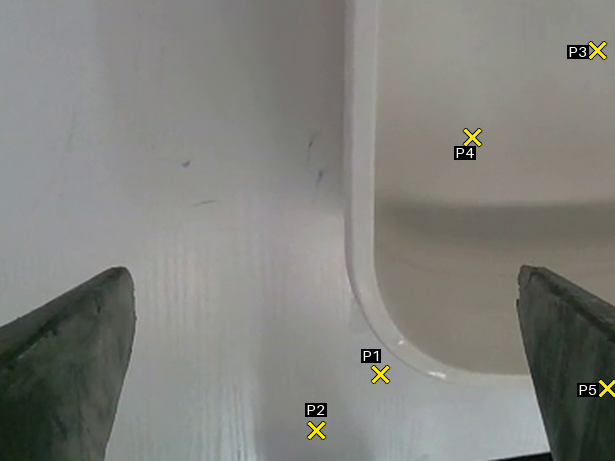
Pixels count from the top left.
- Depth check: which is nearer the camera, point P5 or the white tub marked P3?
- Point P5
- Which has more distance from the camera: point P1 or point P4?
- Point P1
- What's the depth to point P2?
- 39.3 centimeters
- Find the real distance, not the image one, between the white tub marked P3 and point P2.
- 26.4 centimeters
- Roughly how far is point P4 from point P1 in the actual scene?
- 14.9 centimeters
